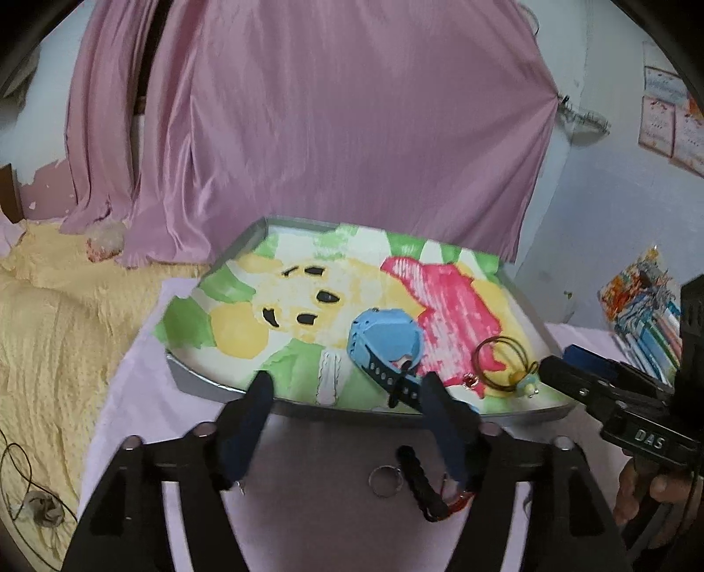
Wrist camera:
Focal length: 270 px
> What's the 3D distance the surface at x=435, y=520 to the surface at x=316, y=92, in meters?
0.990 meters or so.
> What's the 3D distance the surface at x=421, y=222 to the surface at x=193, y=261, in meters?
0.791 meters or so.
> What's the 3D distance the surface at x=221, y=92 to the surface at x=418, y=89, in meters?
0.653 meters or so.
> Give me the depth of the surface at x=435, y=520. Answer in meters.
0.120 meters or so.
> How far is the surface at x=316, y=92 from where the picture was taken, in meters?
Roughly 0.661 meters.
> How far from the camera would you say the surface at x=196, y=166 is, in meters?
Depth: 0.653 meters.
> Of the two, the surface at x=221, y=92 and the surface at x=421, y=222, which one is farther back?
That would be the surface at x=421, y=222.
> How far into the scene is the surface at x=418, y=89, counting from the camera, in meters?
About 0.685 meters from the camera.
